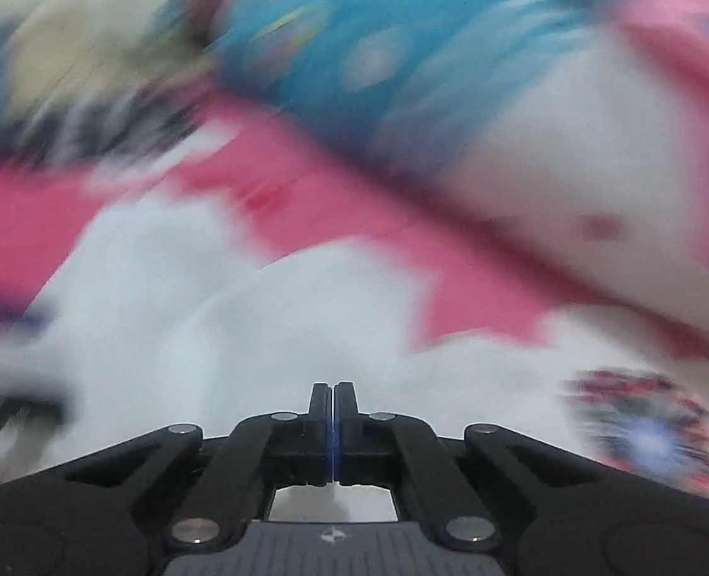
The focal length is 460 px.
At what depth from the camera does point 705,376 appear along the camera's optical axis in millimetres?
260

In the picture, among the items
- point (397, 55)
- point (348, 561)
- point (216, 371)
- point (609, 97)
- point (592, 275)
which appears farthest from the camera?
point (397, 55)

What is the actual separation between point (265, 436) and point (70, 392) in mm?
166

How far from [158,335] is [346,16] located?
1.189 feet

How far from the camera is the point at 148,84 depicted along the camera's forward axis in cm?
53.1

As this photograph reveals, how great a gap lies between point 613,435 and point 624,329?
10.2 cm

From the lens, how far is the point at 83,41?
0.586 m

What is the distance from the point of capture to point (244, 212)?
383 mm

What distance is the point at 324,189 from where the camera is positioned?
0.428 meters

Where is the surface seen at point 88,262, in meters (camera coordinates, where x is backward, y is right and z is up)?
(-0.278, -0.178, 0.017)

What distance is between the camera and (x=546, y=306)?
0.318m

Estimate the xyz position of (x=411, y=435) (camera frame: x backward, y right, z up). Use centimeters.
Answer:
(-9.0, 1.1, -2.9)

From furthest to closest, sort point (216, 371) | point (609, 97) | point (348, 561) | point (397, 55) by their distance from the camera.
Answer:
point (397, 55), point (609, 97), point (216, 371), point (348, 561)

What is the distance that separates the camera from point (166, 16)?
3.076ft

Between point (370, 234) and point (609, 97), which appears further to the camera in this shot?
point (370, 234)

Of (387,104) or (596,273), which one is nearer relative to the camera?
(596,273)

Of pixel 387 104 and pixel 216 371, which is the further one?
pixel 387 104

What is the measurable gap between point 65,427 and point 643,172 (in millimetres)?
341

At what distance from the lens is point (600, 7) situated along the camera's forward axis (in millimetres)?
251

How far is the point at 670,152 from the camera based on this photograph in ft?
0.736

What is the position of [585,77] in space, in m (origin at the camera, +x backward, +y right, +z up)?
(-0.258, 0.153, 0.137)

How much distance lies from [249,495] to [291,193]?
371 mm

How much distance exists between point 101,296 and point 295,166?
0.867ft
